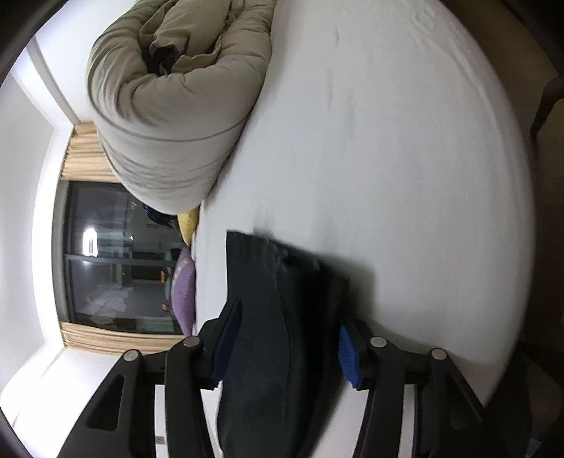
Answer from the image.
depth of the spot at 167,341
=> Approximately 5.9 feet.
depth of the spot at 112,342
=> Approximately 5.0 feet.
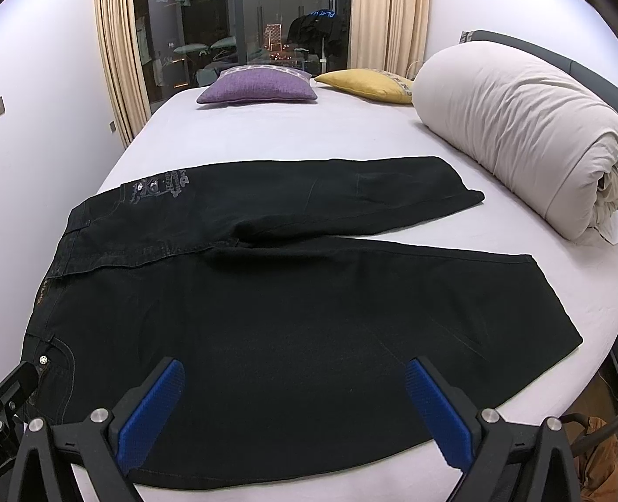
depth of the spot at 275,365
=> Approximately 0.6 feet.
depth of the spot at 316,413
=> Approximately 0.5 feet.
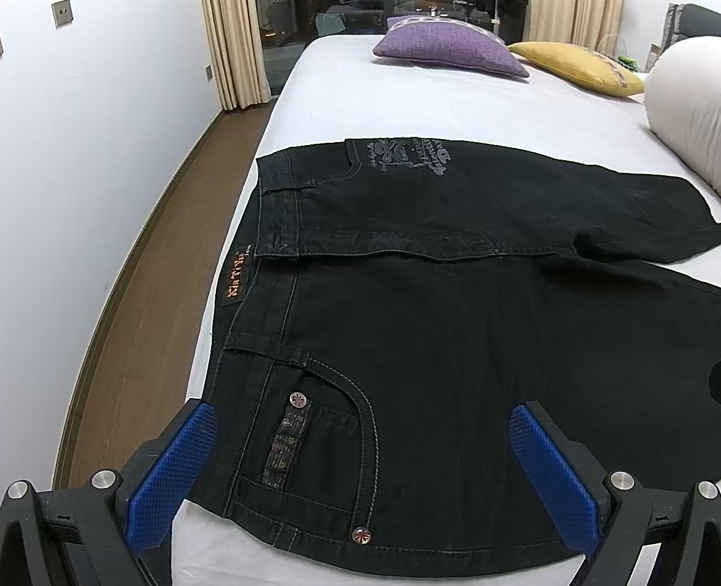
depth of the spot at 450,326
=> Approximately 0.7 feet.
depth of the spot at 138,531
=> Approximately 0.2 feet.
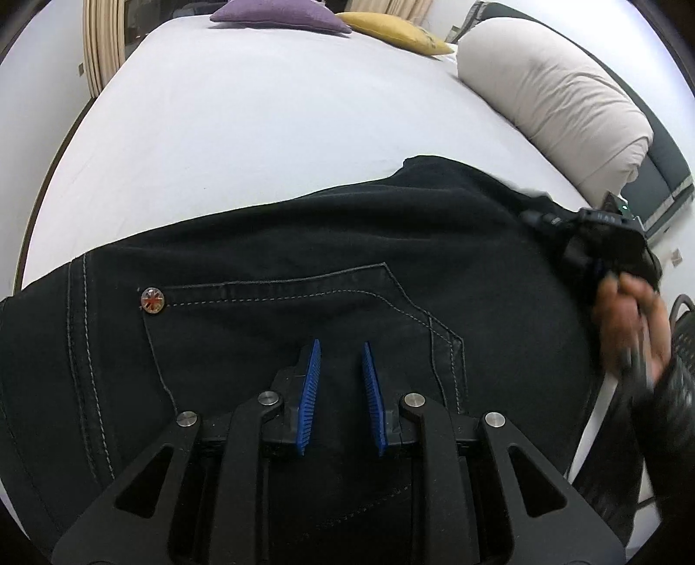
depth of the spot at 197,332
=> Approximately 0.4 feet.
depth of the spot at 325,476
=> Approximately 0.3 feet.
